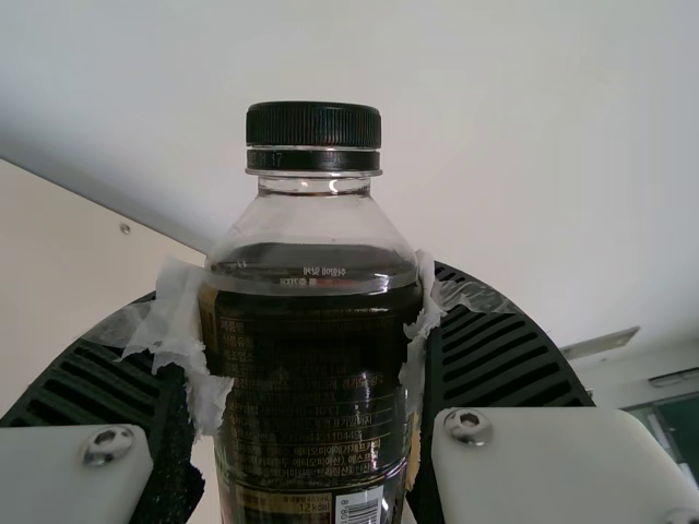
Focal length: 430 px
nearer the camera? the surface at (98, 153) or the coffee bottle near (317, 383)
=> coffee bottle near (317, 383)
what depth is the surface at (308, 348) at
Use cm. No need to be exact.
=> 9
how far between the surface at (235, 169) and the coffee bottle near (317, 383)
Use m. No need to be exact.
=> 0.50
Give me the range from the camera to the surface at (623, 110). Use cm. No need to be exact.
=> 53
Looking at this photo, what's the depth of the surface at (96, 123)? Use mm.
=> 467
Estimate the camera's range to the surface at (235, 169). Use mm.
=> 550
